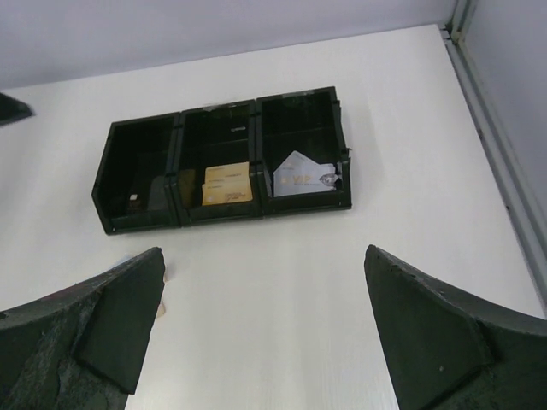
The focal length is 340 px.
Tell me the sideways offset of the gold credit card @ 217,192 relative to the end effector. Give it in millimetres. Answer in JSON. Count left as positive.
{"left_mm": 82}

how far forward must the claw go to be level with the gold credit card @ 217,192
Give it in millimetres. Answer in JSON.
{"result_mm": 274}

